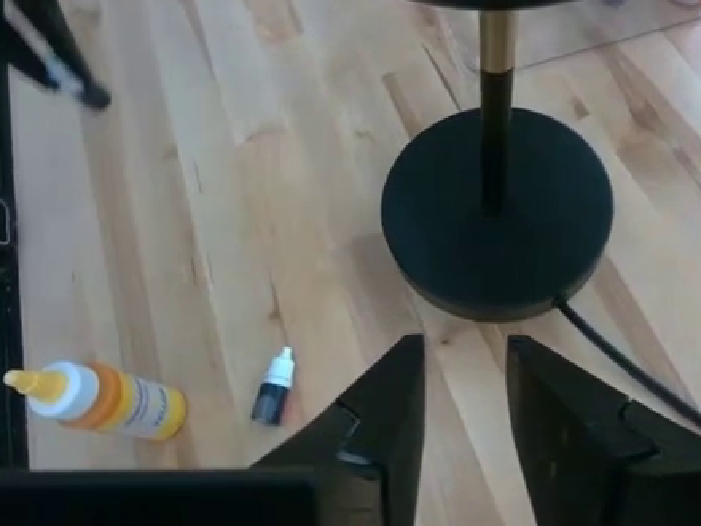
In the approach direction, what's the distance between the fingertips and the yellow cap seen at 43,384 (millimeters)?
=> 114 millimeters
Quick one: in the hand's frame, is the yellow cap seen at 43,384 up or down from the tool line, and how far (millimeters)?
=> down: 79 millimeters
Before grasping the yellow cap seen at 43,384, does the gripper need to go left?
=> yes
